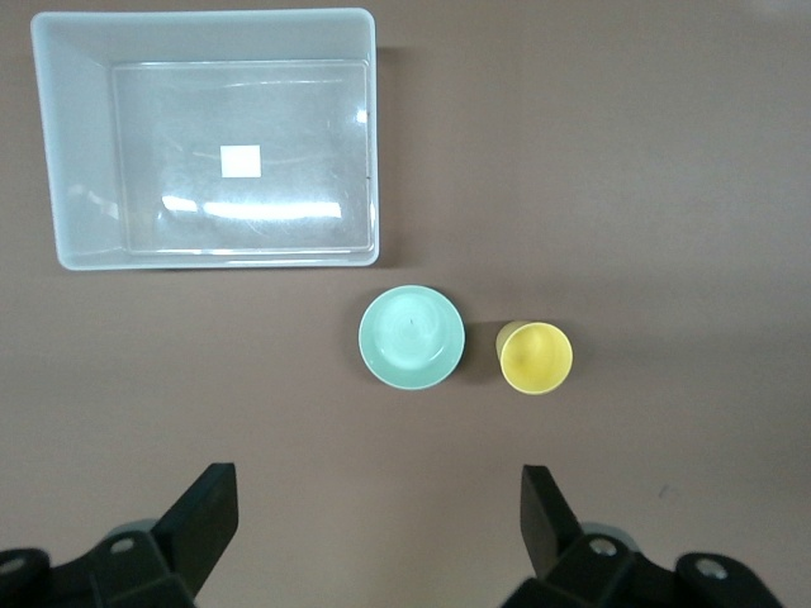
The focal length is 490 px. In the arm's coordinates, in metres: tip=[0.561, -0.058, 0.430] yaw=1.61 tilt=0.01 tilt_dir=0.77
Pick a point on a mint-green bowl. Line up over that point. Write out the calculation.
Mint-green bowl: at (412, 328)
Where the gripper would land: (399, 326)
Error right in the image ≈ 0.015 m
Error up in the image ≈ -0.003 m
Image right, in the arm's axes = (cos(yaw), sin(yaw)) = (cos(1.61), sin(1.61)) = (-0.039, 0.999)
Image up, in the arm's axes = (-sin(yaw), cos(yaw)) = (-0.999, -0.039)
Move = error right * image right + error up * image up = 0.015 * (-0.039, 0.999) + (-0.003) * (-0.999, -0.039) = (0.002, 0.015) m
Goal = tip + move = (0.561, -0.058) + (0.002, 0.015) = (0.563, -0.043) m
Distance to move = sqrt(0.002^2 + 0.015^2) = 0.015 m
Lined up before the move (within 0.02 m)? 0.015 < 0.02, so yes
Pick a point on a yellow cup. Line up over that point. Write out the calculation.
Yellow cup: at (534, 348)
Where the gripper would land: (399, 326)
Error right in the image ≈ 0.153 m
Error up in the image ≈ -0.024 m
Image right, in the arm's axes = (cos(yaw), sin(yaw)) = (cos(1.61), sin(1.61)) = (-0.039, 0.999)
Image up, in the arm's axes = (-sin(yaw), cos(yaw)) = (-0.999, -0.039)
Move = error right * image right + error up * image up = 0.153 * (-0.039, 0.999) + (-0.024) * (-0.999, -0.039) = (0.018, 0.154) m
Goal = tip + move = (0.561, -0.058) + (0.018, 0.154) = (0.579, 0.096) m
Distance to move = sqrt(0.018^2 + 0.154^2) = 0.155 m
Lined up before the move (within 0.02 m)? 0.155 >= 0.02, so no
